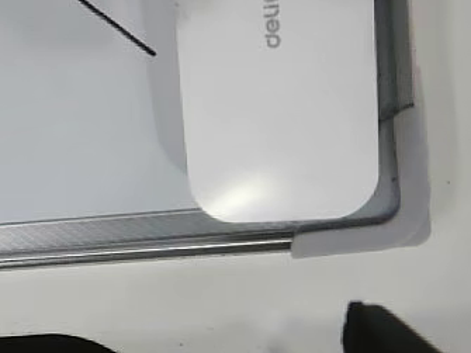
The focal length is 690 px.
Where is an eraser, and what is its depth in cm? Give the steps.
Location: (280, 51)
Endpoints: (177, 60), (375, 53)
Apparent size = √((375 - 177)² + (60 - 53)²) = 198 px
True size ≈ 6.1 cm
Distance from the camera = focal length × true size / apparent size = 690 × 6.1 / 198 = 21.3 cm
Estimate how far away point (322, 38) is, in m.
0.210
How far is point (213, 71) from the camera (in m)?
0.218
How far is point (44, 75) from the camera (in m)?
0.262
